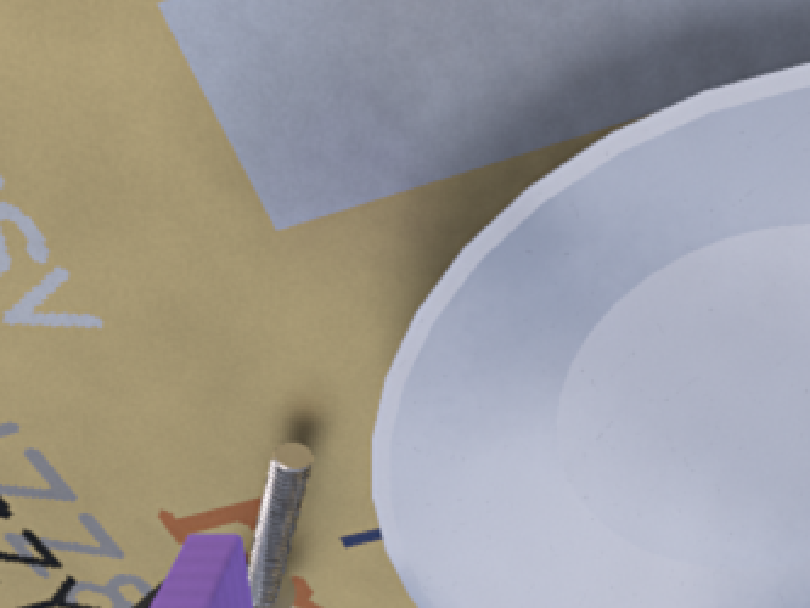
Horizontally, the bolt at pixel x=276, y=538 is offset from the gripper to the left.
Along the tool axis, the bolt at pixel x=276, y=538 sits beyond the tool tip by four centimetres.
